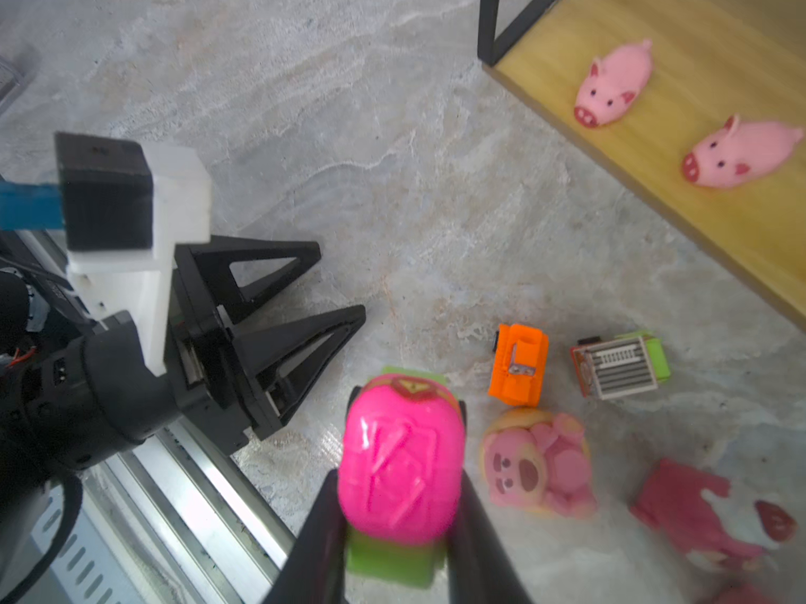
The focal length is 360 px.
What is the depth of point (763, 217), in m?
0.209
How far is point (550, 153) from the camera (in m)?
0.248
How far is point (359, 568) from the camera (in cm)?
7.6
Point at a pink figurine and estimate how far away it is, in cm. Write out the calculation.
Position in the image: (615, 81)
Endpoints: (592, 65), (636, 96)
Span in the image = √((636 − 592)² + (96 − 65)²) = 54 px
Real span ≈ 3.1 cm
Depth = focal length × real span ÷ span in the image = 360 × 3.1 ÷ 54 = 20.7 cm
